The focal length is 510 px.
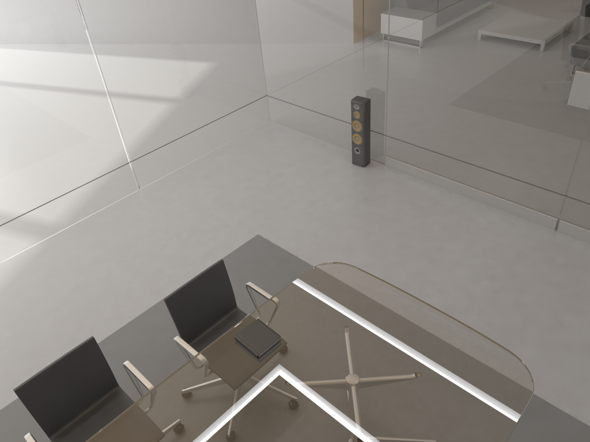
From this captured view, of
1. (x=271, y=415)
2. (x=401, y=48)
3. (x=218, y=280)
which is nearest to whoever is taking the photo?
(x=271, y=415)

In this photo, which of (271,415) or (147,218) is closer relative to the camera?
(271,415)

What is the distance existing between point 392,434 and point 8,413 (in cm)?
250

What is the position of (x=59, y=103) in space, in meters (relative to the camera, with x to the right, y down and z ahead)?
(-1.99, -0.99, 4.31)

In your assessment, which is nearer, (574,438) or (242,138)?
(574,438)

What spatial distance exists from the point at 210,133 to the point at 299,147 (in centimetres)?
99

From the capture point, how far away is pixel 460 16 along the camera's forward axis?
3866mm

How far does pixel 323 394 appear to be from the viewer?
2345 mm

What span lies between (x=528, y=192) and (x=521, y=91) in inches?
33.8

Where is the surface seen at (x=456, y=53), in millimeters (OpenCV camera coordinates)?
(1273, -1328, 4039)

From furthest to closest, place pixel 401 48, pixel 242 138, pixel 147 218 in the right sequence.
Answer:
pixel 242 138 → pixel 147 218 → pixel 401 48

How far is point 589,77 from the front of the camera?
135 inches

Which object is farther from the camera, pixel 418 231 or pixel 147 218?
pixel 147 218

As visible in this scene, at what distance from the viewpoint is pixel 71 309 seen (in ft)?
12.9

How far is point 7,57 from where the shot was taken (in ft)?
12.8

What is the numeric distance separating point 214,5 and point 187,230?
2.26m

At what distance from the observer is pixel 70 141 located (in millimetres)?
4506

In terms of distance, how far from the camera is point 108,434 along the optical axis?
228cm

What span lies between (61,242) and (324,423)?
132 inches

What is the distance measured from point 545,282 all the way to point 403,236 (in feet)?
3.69

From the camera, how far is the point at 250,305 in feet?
12.5

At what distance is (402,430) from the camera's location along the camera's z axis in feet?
7.13

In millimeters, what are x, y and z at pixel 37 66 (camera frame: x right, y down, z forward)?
(-2053, -1235, 4078)
